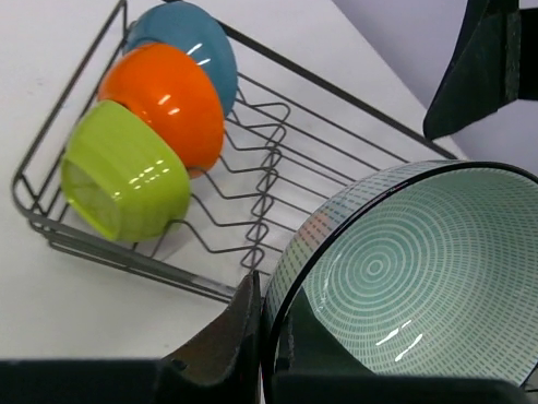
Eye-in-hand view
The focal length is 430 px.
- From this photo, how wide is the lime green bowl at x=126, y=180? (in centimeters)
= 8.8
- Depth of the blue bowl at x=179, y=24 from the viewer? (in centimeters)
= 35.1
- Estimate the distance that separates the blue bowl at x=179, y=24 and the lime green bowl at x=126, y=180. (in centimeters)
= 15.4
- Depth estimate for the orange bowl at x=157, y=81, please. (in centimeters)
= 31.8
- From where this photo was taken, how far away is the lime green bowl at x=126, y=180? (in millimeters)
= 286
